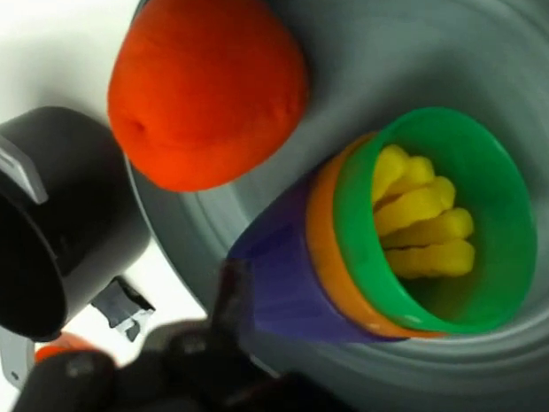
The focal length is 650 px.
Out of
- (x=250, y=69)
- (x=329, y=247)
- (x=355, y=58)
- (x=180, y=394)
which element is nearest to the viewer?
(x=180, y=394)

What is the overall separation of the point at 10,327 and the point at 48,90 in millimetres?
140

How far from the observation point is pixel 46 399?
3.98 inches

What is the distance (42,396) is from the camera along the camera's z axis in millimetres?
102

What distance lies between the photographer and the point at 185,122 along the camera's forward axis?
236 millimetres

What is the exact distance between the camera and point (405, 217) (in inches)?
9.58

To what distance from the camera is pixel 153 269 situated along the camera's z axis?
1.396 feet

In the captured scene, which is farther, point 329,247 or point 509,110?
point 509,110

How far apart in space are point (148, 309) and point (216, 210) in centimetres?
13.1

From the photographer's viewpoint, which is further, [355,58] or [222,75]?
[355,58]

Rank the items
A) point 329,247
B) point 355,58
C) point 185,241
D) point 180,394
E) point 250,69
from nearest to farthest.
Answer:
point 180,394 < point 329,247 < point 250,69 < point 355,58 < point 185,241

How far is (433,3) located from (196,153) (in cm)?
10.5

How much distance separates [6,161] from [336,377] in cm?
19.6

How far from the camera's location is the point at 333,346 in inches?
13.51

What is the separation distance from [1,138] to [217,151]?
0.13 meters

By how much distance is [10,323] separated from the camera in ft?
1.26

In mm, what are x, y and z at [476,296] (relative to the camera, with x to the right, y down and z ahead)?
(73, 33, 233)

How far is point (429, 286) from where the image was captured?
247 millimetres

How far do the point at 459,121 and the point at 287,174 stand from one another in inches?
4.19

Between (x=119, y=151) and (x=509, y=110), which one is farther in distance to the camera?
(x=119, y=151)

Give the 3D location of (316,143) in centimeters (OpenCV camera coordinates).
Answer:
(2.0, -2.9, 30.1)

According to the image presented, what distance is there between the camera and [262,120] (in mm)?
249

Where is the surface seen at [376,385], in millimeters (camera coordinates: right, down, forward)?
(53, 92, 333)
